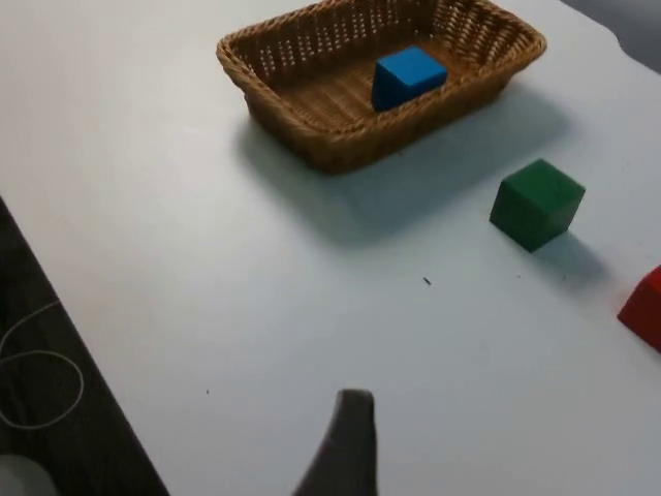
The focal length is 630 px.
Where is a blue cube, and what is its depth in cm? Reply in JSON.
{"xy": [408, 75], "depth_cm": 58.7}
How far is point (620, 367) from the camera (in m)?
0.469
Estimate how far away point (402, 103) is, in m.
0.595
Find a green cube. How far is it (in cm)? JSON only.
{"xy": [536, 203], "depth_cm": 50.5}
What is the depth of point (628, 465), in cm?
42.1
